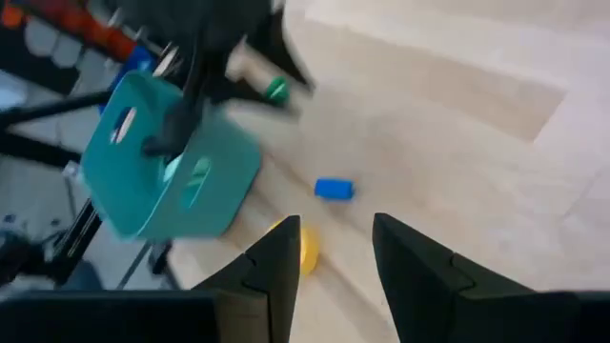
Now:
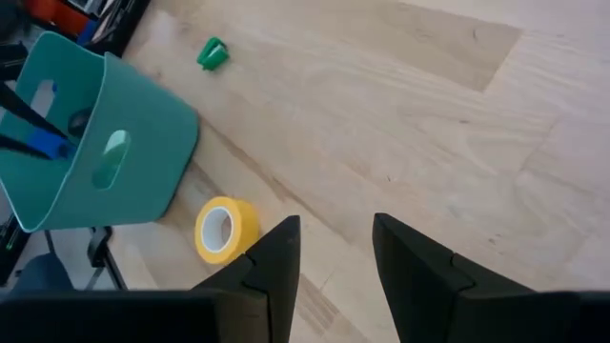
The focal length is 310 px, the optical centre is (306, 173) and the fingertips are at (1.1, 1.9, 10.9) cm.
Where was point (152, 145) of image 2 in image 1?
[226, 171]
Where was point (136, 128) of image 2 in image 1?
[216, 155]
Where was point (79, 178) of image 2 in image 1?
[172, 195]
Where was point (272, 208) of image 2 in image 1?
[332, 234]
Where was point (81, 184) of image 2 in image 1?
[173, 200]
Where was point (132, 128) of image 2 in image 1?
[213, 155]
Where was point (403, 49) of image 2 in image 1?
[458, 100]
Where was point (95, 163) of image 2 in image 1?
[184, 183]
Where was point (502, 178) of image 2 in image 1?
[550, 220]
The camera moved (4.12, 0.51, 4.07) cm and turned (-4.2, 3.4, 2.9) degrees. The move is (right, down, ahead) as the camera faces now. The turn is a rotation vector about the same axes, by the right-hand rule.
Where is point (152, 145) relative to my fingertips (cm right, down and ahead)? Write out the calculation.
Same point in image 1: (226, 171)
Lens distortion: small
With the camera's turn undone = (226, 171) rotated by (4.2, -3.4, -2.9) degrees = (205, 153)
Parallax in x = 205 - 152 = 53 px
Pixels from centre = 205 - 306 = -101 px
Depth = (focal length * move right - pixels from centre * move ahead) / parallax = (310 * 4.12 - (-101) * 4.07) / 53 = (1277.2 - (-411.07)) / 53 = 1688.27 / 53 = 31.9 cm
Right of the camera = (x - centre x) * depth / focal length = (152 - 306) * 31.9 / 310 = -15.8 cm
Down from the camera = (y - centre y) * depth / focal length = (145 - 173) * 31.9 / 310 = -2.9 cm
Offset = (right, down, depth) - fingertips = (-15.8, -2.9, 31.9) - (1.1, 1.9, 10.9) = (-16.9, -4.8, 21.0) cm
Is that point where the fingertips would close? no
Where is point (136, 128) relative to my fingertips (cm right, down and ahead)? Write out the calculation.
Same point in image 1: (216, 155)
Lens distortion: small
With the camera's turn undone = (216, 155) rotated by (4.2, -3.4, -2.9) degrees = (194, 137)
Parallax in x = 194 - 136 = 58 px
Pixels from centre = 194 - 306 = -112 px
Depth = (focal length * move right - pixels from centre * move ahead) / parallax = (310 * 4.12 - (-112) * 4.07) / 58 = (1277.2 - (-455.84)) / 58 = 1733.04 / 58 = 29.9 cm
Right of the camera: about -16.5 cm
Down from the camera: about -4.4 cm
Offset = (right, down, depth) - fingertips = (-16.5, -4.4, 29.9) - (1.1, 1.9, 10.9) = (-17.6, -6.3, 19.0) cm
Is that point where the fingertips would close? no
